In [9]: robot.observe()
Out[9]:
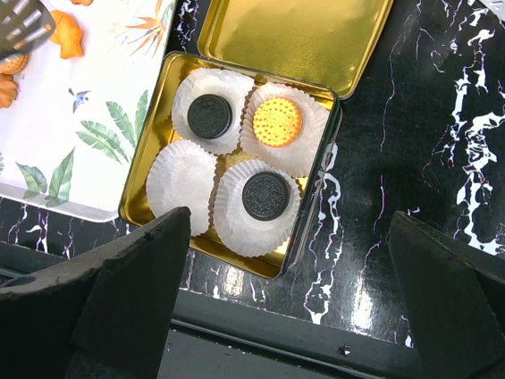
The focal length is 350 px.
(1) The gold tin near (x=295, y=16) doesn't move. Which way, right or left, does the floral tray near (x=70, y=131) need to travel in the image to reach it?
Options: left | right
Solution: right
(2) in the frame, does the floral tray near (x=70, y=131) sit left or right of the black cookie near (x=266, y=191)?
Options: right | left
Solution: left
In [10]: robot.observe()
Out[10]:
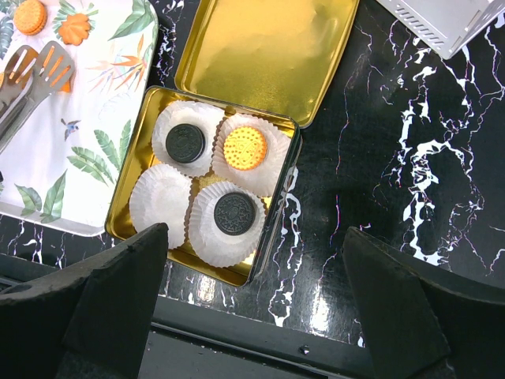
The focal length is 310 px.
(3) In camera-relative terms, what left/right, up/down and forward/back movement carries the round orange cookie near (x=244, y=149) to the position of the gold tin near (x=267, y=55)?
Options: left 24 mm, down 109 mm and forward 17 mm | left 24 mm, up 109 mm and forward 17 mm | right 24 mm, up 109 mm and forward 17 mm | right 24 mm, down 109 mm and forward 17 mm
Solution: right 24 mm, up 109 mm and forward 17 mm
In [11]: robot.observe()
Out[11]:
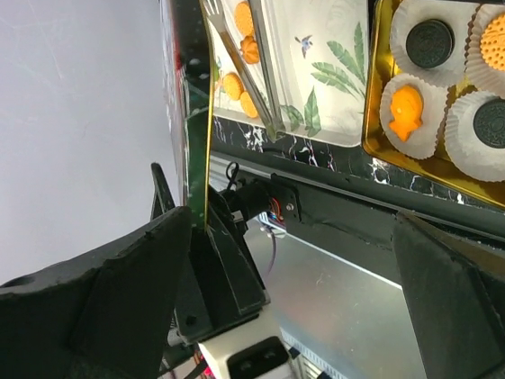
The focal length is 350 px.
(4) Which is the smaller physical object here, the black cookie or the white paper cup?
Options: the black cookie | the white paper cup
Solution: the black cookie
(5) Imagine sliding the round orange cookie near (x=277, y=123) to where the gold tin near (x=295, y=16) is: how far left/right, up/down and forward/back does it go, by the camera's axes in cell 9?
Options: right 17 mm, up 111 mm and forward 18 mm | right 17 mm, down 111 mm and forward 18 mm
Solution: right 17 mm, up 111 mm and forward 18 mm
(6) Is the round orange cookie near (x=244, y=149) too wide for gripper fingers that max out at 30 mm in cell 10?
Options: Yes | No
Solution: Yes
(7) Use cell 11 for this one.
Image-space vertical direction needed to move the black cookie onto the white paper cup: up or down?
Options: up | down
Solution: down
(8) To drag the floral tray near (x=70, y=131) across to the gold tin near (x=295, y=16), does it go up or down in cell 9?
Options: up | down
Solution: up
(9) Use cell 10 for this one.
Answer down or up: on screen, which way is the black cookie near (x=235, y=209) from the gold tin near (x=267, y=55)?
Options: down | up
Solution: down
